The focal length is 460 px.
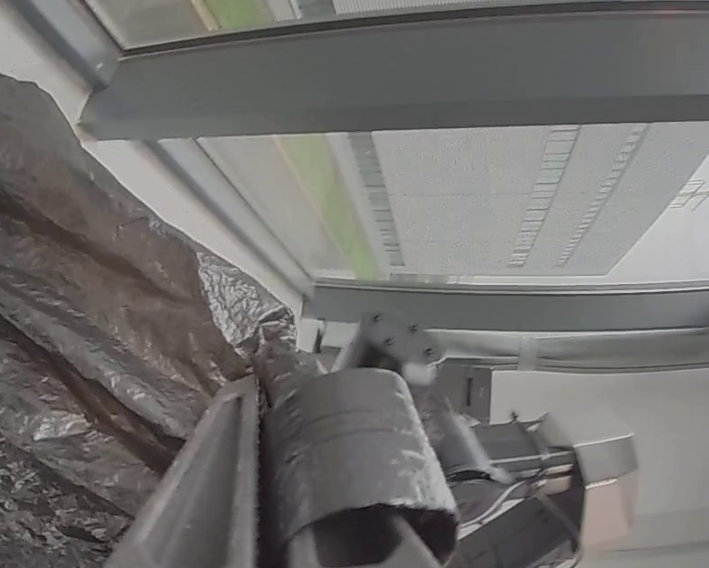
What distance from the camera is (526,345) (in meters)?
2.129

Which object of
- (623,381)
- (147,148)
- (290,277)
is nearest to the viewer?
(147,148)

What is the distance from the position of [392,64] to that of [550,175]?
61.4 cm

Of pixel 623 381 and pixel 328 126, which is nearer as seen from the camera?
pixel 328 126

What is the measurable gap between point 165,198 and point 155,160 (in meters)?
0.097

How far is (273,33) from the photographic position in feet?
2.127

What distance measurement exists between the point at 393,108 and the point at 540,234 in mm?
943

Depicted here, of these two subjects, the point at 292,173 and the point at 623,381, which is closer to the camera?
the point at 292,173

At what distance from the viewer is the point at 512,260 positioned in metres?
1.594

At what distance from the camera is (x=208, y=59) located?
2.155 feet

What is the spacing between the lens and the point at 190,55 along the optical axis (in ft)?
2.188

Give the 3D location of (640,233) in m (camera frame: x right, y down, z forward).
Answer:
(0.888, -0.110, 1.369)

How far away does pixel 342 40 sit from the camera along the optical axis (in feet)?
2.040

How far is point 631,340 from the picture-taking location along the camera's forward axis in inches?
77.45

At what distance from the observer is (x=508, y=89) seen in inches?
22.10

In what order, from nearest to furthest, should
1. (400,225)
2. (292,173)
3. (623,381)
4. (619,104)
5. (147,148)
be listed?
(619,104), (147,148), (292,173), (400,225), (623,381)

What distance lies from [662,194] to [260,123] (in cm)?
107.9

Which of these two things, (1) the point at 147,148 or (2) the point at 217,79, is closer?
(2) the point at 217,79

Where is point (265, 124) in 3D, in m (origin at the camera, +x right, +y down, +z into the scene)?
(-0.126, -0.228, 0.636)

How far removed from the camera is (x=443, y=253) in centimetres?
156.7

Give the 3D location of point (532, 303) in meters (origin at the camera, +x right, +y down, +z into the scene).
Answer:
(0.715, 0.098, 1.905)

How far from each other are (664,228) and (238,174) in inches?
50.09

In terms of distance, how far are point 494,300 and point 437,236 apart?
64.0cm
